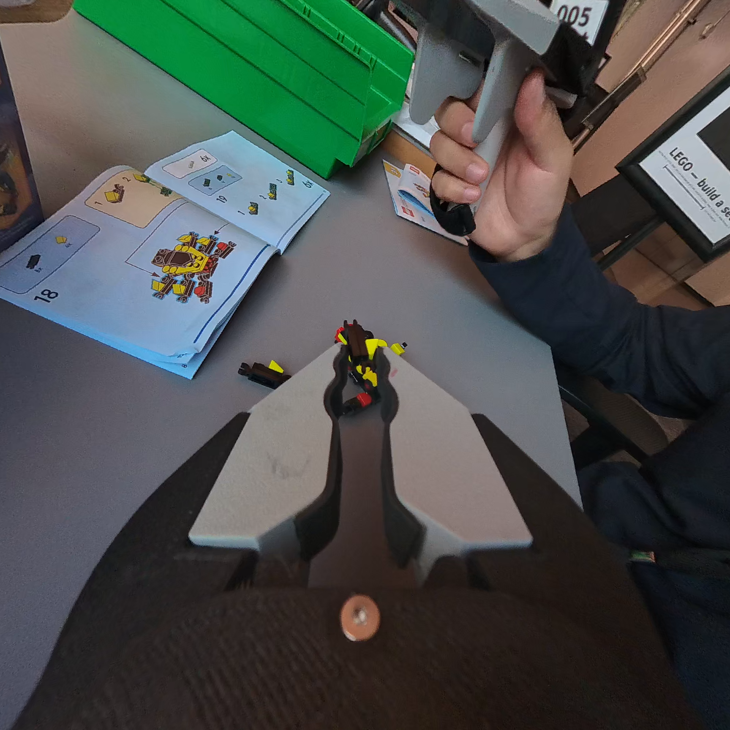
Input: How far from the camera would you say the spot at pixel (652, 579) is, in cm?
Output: Maybe 23.7 centimeters.
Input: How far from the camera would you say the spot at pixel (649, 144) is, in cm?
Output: Maybe 58.4 centimeters.
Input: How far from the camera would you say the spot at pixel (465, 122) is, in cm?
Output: Maybe 24.6 centimeters.
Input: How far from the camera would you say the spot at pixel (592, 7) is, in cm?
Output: Maybe 23.9 centimeters.
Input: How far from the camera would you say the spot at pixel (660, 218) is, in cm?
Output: Maybe 64.0 centimeters.
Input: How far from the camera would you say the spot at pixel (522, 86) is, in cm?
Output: Maybe 21.4 centimeters.
